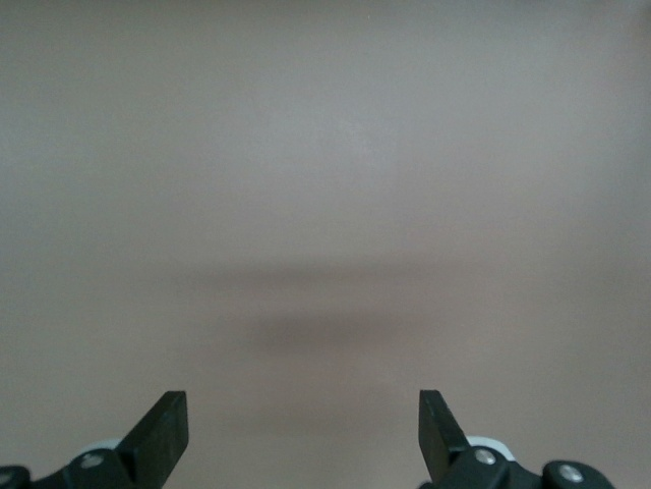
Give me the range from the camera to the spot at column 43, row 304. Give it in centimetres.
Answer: Approximately 56.6 centimetres.
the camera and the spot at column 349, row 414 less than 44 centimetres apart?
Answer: No.
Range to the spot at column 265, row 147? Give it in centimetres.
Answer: 53.9 centimetres.
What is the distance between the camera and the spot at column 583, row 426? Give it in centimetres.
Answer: Approximately 59.8 centimetres.
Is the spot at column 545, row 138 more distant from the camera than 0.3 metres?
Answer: Yes.
